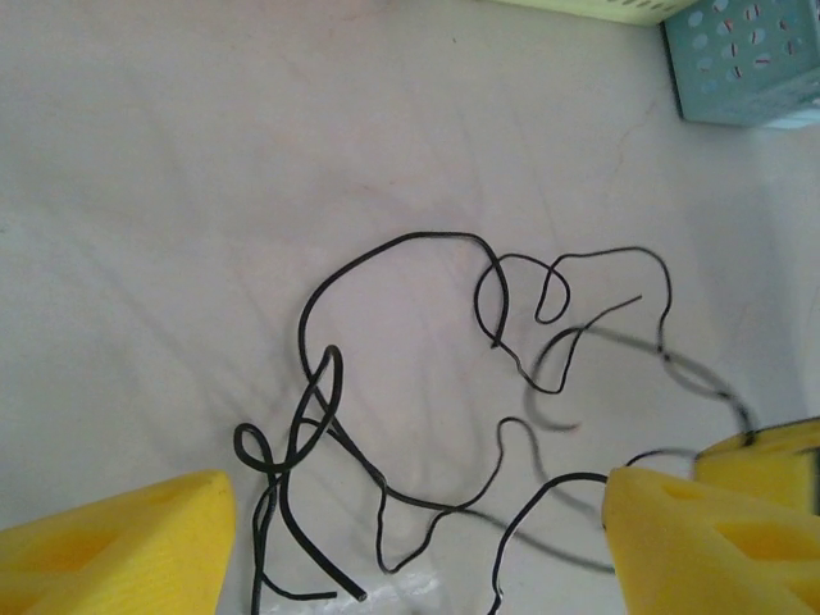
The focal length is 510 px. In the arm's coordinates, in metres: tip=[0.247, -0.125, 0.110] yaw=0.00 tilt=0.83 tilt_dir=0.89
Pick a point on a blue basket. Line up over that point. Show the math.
Blue basket: at (745, 54)
Where the gripper would land: (263, 448)
Offset right in the picture ≈ 0.270 m
Offset up in the picture ≈ 0.218 m
Picture right, in the arm's axes = (cos(yaw), sin(yaw)) = (cos(0.00), sin(0.00)) = (1.000, 0.000)
Picture up, in the arm's axes = (-sin(yaw), cos(yaw)) = (0.000, 1.000)
Move = offset right * picture right + offset up * picture up = 0.270 * (1.000, 0.000) + 0.218 * (0.000, 1.000) = (0.270, 0.218) m
Goal = tip + move = (0.247, -0.125) + (0.270, 0.218) = (0.517, 0.093) m
Length of the move = sqrt(0.270^2 + 0.218^2) = 0.347 m
Lined up already (within 0.02 m)? 0.347 >= 0.02, so no
